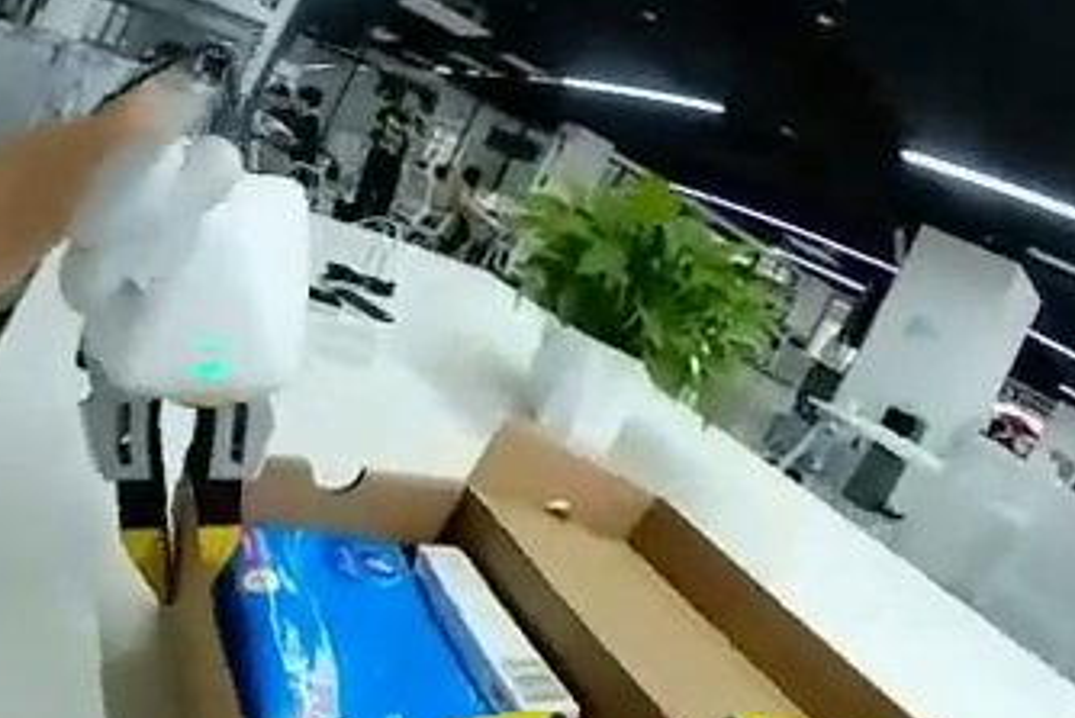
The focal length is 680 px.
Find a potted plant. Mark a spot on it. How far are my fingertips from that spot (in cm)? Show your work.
Where the fingertips would meet: at (678, 693), depth ≈ 12.8 cm
Potted plant: at (654, 297), depth ≈ 75.6 cm
Ahead = object depth - fingertip depth = 75.6 - 12.8 = 62.8 cm
Right of the fingertips ≈ 2.6 cm
Down from the fingertips ≈ -18.9 cm
Total distance = √(ahead² + right² + down²) = √(62.8² + 2.6² + (-18.9)²) = 65.6 cm
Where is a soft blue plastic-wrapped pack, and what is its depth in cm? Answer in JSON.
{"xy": [333, 642], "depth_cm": 23.3}
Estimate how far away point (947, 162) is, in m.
3.56
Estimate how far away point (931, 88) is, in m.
2.94
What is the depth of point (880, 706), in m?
0.33
